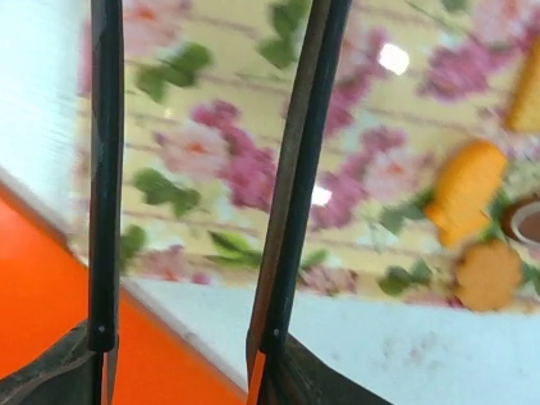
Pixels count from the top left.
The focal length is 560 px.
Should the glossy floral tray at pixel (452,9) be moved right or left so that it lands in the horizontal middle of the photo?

left

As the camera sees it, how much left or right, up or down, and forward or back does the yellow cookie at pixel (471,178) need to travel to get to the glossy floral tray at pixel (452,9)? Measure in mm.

left: 20; up: 75; back: 22

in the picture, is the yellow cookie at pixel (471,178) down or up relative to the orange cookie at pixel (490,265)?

up

